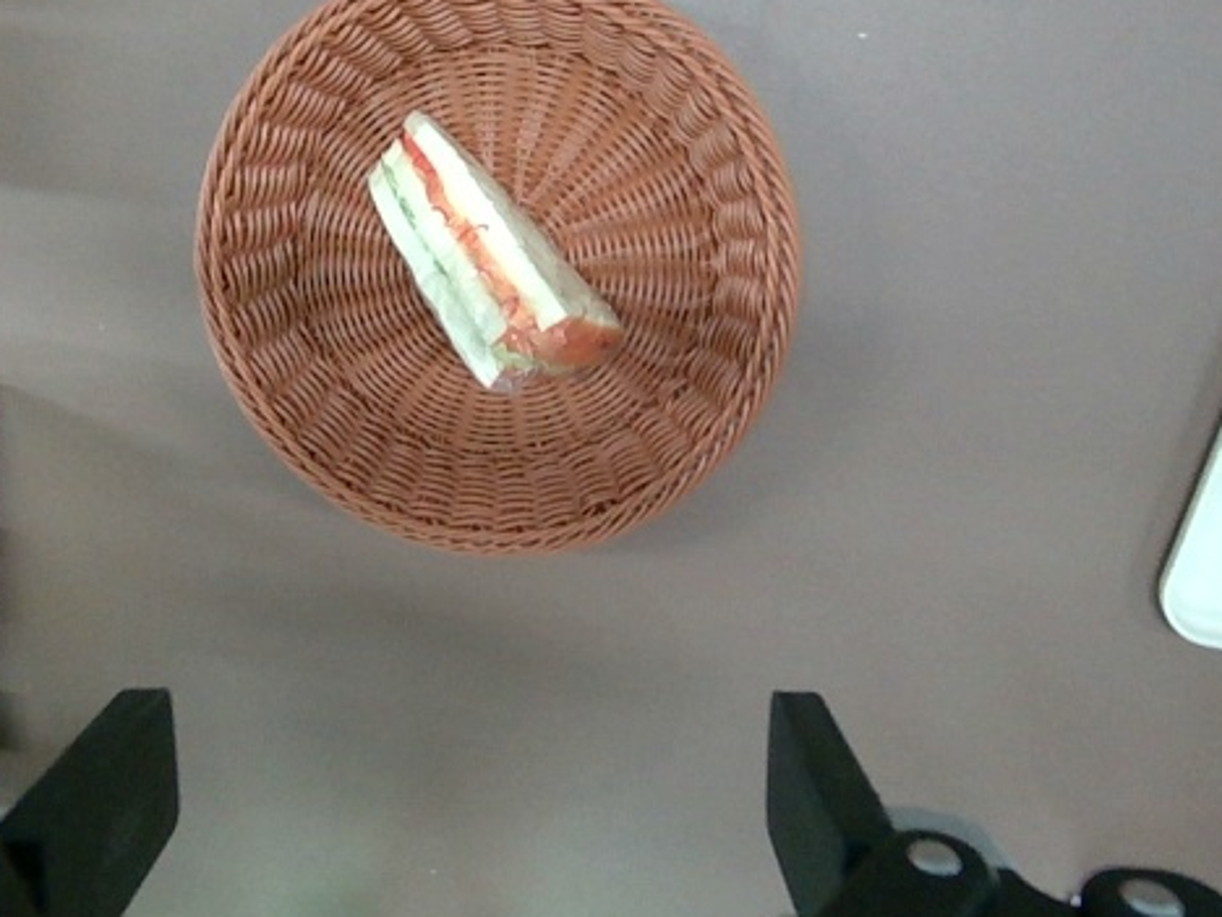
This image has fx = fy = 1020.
greater camera distance (the basket, the sandwich) = basket
the basket est. width (cm) = 29
